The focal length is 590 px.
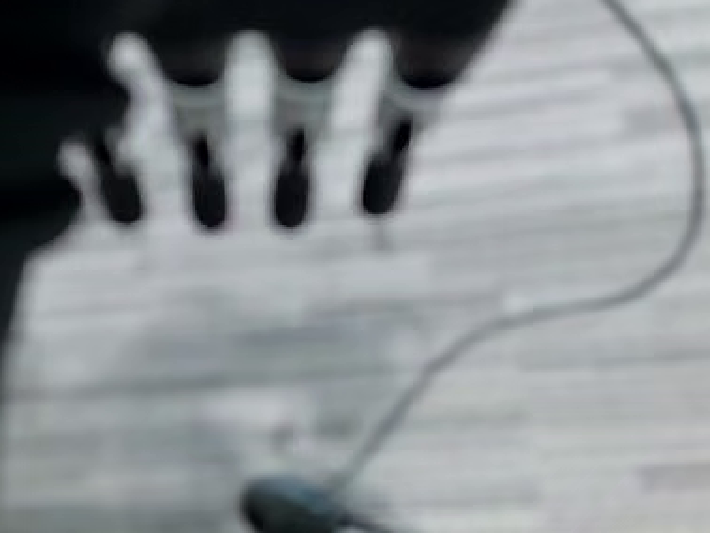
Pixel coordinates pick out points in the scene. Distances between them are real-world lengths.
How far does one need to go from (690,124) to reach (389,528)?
0.537 meters

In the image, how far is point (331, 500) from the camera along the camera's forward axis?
1.918 feet

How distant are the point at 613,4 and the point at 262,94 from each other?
16.68 inches

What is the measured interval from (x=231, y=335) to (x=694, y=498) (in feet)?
1.552

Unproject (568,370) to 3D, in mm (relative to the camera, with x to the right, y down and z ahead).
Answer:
(210, 106, 625)

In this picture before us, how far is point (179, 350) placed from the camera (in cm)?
64.6

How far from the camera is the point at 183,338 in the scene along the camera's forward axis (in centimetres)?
65.1

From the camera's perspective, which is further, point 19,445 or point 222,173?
point 19,445

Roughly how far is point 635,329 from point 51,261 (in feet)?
2.160

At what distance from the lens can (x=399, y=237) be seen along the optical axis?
68.5cm

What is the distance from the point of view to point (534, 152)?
28.14 inches

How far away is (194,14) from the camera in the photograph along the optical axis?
0.324ft

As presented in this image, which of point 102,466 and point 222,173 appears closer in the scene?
point 222,173

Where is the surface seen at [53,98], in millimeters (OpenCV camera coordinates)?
(-38, -21, 72)

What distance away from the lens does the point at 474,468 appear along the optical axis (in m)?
0.593

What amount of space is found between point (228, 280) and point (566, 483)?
1.335 feet

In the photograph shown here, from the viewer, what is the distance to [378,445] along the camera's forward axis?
60.3cm

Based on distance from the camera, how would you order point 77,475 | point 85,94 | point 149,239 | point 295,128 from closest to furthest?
point 85,94 → point 295,128 → point 77,475 → point 149,239

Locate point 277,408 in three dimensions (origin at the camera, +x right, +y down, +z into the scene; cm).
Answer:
(-8.3, 15.3, 62.0)

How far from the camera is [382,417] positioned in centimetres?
61.3

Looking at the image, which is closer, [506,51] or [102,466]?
[102,466]

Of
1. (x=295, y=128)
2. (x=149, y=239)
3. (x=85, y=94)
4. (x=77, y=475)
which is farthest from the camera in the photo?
(x=149, y=239)

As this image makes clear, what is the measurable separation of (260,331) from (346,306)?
0.100 m
